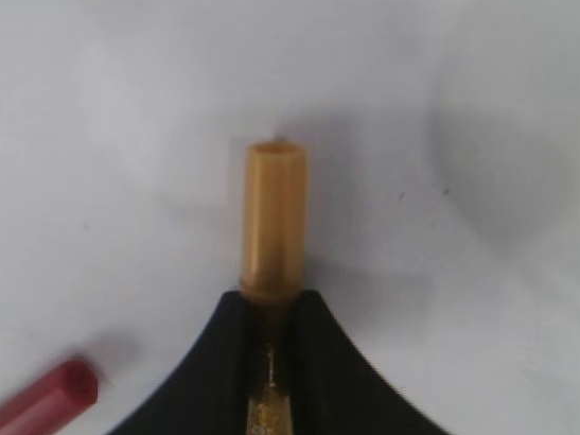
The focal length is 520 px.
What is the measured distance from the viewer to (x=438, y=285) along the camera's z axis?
0.405 ft

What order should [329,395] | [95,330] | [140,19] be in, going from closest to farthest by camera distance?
[329,395] < [140,19] < [95,330]

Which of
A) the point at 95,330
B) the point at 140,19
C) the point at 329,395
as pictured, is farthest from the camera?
the point at 95,330

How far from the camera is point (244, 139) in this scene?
10.8 centimetres

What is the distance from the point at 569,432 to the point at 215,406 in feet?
0.363

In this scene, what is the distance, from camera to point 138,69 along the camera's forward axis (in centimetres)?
10.2

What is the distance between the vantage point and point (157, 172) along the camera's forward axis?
0.363 ft

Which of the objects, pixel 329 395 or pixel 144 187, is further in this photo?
pixel 144 187

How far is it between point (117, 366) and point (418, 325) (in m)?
0.074

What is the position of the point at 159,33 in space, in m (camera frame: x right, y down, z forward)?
(-0.025, -0.036, 0.100)

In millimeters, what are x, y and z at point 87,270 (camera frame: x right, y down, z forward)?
(-46, 12, 119)

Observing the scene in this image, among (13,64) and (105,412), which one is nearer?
(13,64)

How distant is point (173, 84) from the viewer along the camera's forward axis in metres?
0.104

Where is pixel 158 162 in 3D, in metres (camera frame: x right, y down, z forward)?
(-0.028, -0.012, 0.110)

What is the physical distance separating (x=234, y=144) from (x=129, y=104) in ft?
0.075

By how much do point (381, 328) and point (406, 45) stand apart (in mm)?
66

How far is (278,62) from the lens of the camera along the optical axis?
0.337 ft

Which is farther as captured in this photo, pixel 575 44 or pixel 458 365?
pixel 458 365

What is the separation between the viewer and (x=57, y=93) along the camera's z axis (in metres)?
0.103

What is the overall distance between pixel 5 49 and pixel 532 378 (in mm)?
141

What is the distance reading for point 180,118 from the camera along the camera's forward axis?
10.6 cm

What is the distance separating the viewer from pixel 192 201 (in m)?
0.113

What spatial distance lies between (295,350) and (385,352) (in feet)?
0.122
